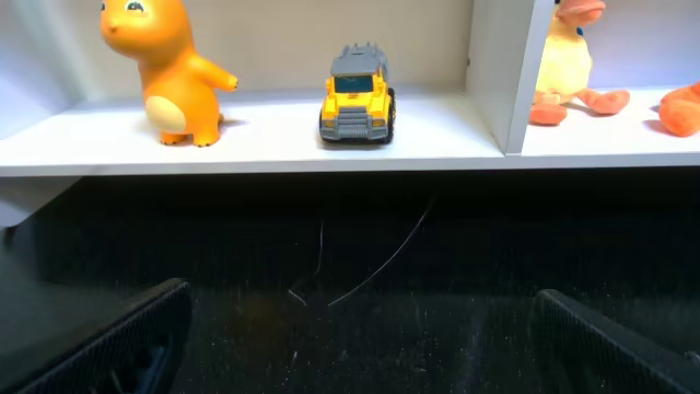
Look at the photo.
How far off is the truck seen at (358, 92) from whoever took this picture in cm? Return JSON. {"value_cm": 29.3}
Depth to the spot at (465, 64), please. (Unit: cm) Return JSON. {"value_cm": 42.7}
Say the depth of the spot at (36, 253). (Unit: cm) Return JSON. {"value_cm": 37.2}
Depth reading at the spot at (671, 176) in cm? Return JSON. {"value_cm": 39.8}
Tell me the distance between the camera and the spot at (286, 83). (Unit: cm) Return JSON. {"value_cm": 46.7}
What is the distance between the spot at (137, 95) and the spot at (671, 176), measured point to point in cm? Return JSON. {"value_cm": 68.5}
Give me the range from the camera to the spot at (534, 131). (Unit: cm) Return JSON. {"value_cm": 31.4}
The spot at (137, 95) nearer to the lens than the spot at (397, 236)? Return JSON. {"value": false}
